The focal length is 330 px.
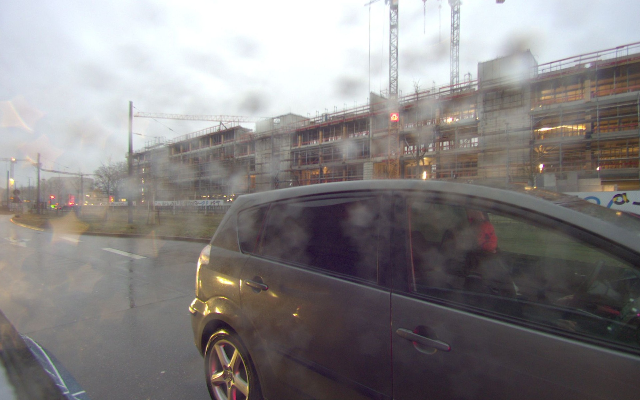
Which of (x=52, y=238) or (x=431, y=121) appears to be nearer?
(x=431, y=121)

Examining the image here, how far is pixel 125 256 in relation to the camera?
9.34m

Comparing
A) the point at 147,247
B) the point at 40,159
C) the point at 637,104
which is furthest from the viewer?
the point at 40,159

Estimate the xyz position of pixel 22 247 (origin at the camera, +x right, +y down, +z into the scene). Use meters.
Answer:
(-10.23, 1.66, 11.62)

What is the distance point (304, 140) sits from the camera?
226ft

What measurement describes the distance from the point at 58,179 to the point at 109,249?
141ft

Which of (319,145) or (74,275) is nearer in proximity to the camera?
(74,275)

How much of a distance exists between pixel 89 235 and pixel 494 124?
43.0 metres

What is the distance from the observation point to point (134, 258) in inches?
355

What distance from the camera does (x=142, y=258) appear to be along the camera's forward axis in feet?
29.4

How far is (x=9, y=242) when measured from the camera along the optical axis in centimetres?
1302

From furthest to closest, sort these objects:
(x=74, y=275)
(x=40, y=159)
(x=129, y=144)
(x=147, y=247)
(x=40, y=159), (x=129, y=144), (x=147, y=247), (x=74, y=275)

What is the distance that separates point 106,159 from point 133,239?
20475mm

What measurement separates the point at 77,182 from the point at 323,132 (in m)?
40.1

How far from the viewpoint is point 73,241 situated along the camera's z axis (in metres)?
13.3

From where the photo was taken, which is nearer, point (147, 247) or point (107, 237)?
point (147, 247)

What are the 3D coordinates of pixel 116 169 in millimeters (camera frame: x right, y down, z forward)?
(-18274, -2625, 30573)

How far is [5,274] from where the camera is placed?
7.02 m

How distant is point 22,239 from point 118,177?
18404 millimetres

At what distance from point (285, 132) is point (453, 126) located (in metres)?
32.2

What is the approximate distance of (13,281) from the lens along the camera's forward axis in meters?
6.47

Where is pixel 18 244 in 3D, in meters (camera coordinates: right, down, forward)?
(-11.07, 1.66, 12.40)

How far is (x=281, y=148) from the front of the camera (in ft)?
221
